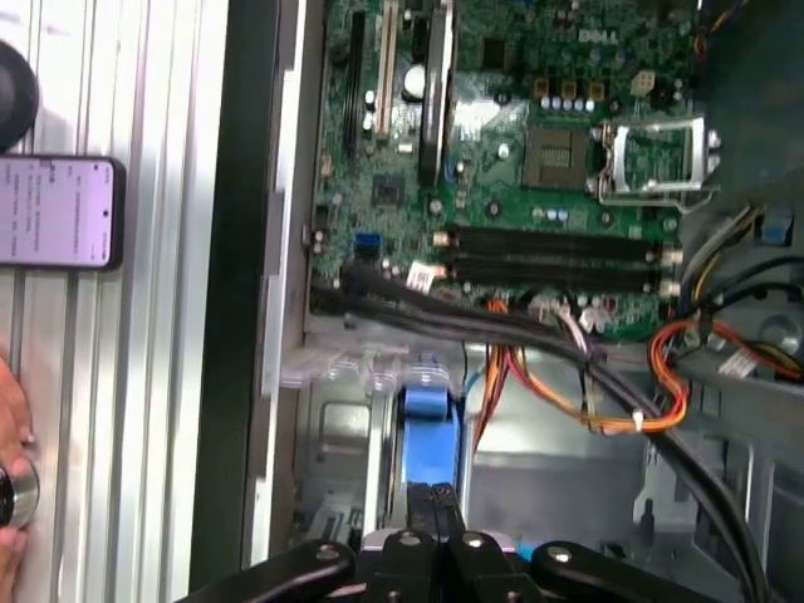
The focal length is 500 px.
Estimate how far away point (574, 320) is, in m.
0.309
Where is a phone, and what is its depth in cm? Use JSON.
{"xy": [59, 201], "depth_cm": 34.0}
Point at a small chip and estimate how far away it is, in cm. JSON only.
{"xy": [557, 151], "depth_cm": 33.0}
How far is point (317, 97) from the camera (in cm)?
32.1
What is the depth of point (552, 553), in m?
0.109
